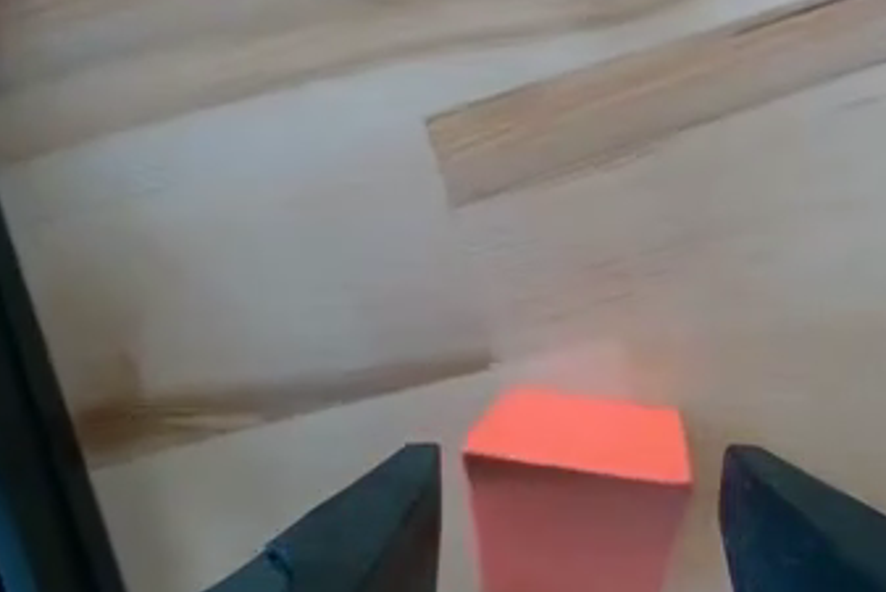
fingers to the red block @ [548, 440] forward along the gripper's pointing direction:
16 mm
